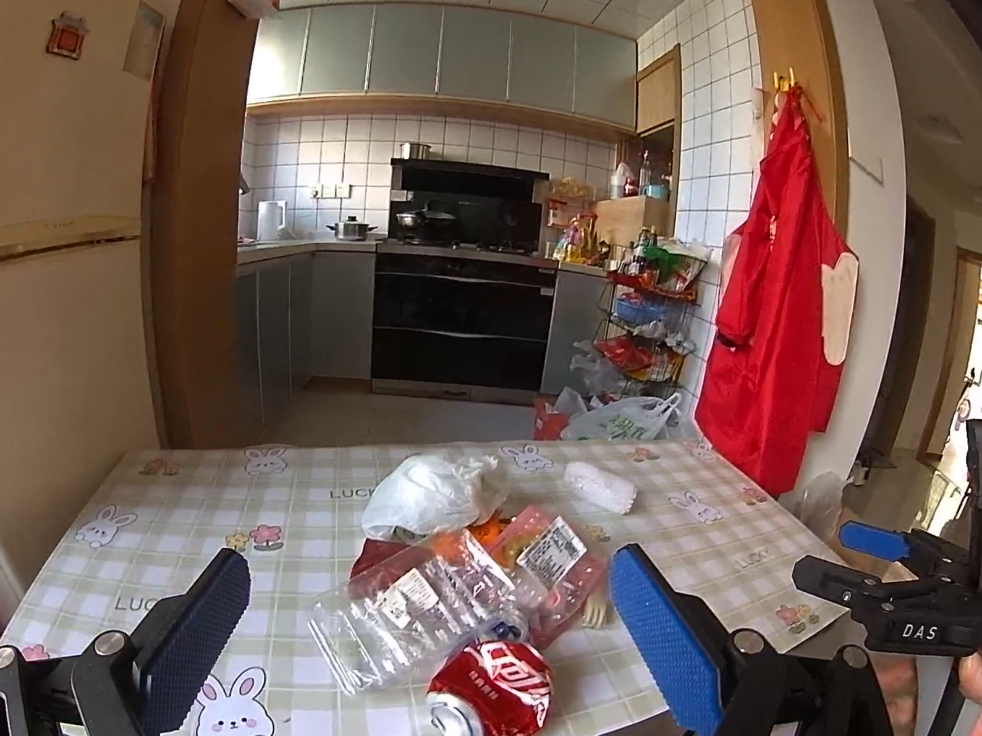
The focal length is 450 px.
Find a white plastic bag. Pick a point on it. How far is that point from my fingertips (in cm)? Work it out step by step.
Where the fingertips would meet: pixel (425, 537), depth ≈ 13.1 cm
White plastic bag: pixel (443, 490), depth ≈ 47.7 cm
Forward = object depth - fingertip depth = 47.7 - 13.1 = 34.6 cm
Right of the fingertips ≈ 1.8 cm
Down from the fingertips ≈ 4.0 cm
Straight-line distance = √(forward² + right² + down²) = √(34.6² + 1.8² + 4.0²) = 34.9 cm
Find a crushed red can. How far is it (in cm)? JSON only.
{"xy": [487, 699], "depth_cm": 31.6}
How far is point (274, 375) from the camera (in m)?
1.72
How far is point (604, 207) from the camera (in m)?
2.17
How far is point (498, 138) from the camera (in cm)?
229.8
